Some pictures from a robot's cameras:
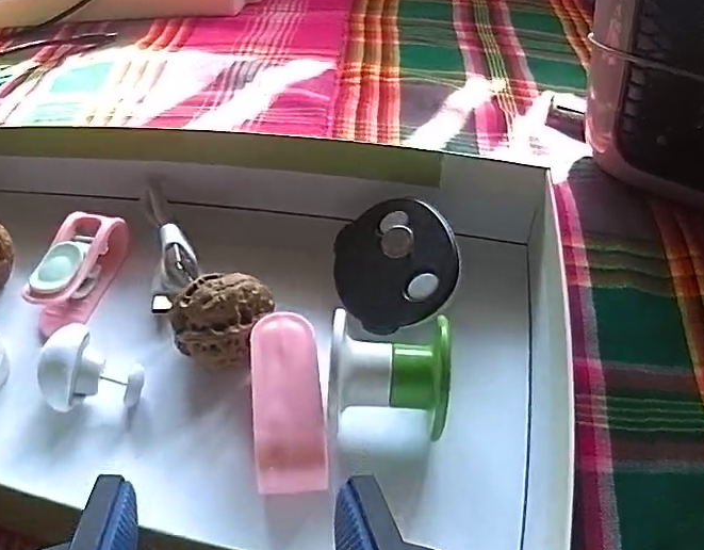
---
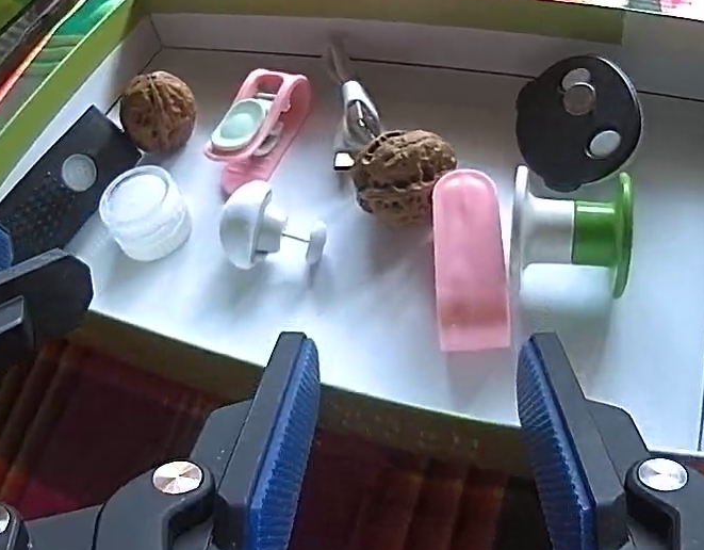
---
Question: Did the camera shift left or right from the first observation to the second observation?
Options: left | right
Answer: left

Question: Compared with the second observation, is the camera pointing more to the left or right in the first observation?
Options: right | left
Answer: right

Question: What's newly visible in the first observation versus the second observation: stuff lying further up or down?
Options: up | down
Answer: up

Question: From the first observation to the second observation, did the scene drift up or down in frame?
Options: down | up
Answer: up

